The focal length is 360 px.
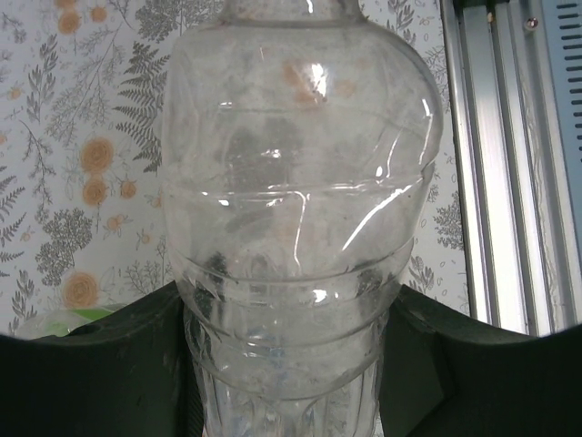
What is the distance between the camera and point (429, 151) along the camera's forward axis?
340 millimetres

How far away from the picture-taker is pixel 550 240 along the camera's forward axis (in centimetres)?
31.0

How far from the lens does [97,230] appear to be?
0.37m

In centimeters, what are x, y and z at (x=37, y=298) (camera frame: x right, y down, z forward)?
(-26.4, 8.3, 37.2)

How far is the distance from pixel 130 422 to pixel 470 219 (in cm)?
32.2

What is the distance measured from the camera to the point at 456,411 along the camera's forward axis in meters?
0.07

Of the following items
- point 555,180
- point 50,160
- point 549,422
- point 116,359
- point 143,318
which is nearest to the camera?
point 549,422

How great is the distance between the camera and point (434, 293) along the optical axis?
0.32 meters

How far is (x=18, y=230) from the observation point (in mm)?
388

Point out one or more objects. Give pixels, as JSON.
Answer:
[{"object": "clear ribbed plastic bottle", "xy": [296, 209]}]

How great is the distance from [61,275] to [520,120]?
483mm

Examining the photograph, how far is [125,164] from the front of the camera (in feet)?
1.25

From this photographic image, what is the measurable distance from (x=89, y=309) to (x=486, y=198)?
352 millimetres

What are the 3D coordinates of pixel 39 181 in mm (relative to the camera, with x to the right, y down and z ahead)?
(-277, -42, 394)

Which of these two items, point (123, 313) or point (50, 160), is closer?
point (123, 313)

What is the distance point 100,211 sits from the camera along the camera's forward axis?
377 millimetres

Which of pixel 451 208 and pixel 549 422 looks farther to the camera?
pixel 451 208

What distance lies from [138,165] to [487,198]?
0.35 m
